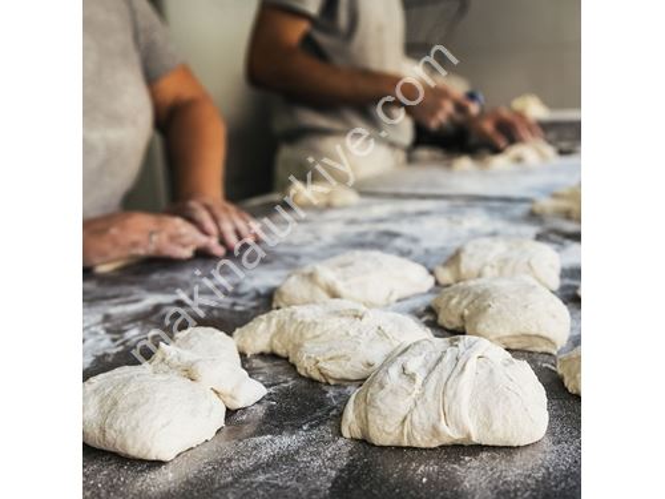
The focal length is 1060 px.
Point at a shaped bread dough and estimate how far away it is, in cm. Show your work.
Pixel: (448, 398)
Opposite edges: (347, 403), (544, 393)
Size in pixels = sqrt((544 - 347)**2 + (403 - 393)**2) = 197 px
True size ~ 17.0 cm
Distance from the camera = focal length * true size / size in pixels = 1060 * 17.0 / 197 = 91.5 cm
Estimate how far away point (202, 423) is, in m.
0.925
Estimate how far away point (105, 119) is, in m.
1.365
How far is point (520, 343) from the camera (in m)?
1.043
